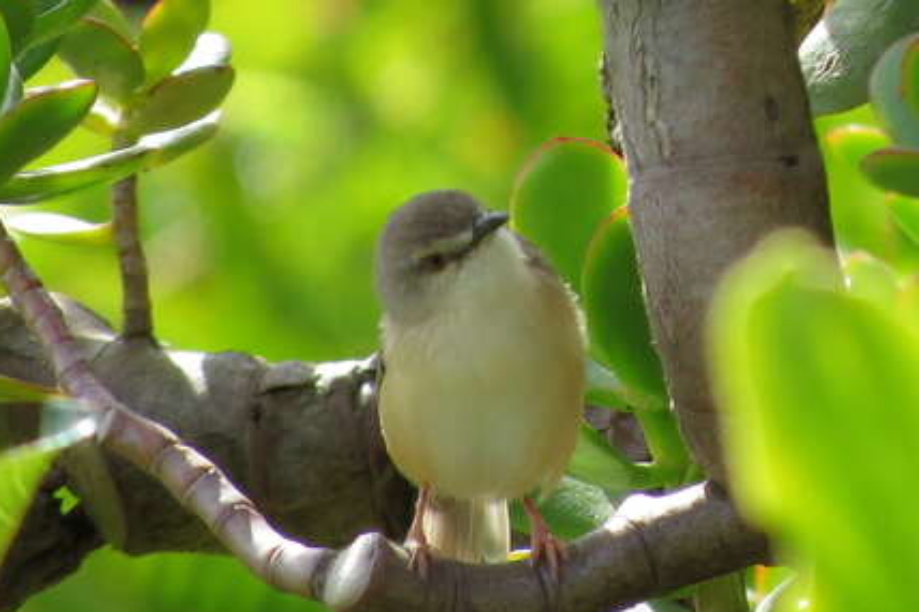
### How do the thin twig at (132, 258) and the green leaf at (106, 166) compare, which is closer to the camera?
the green leaf

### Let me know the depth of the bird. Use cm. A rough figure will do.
53 cm

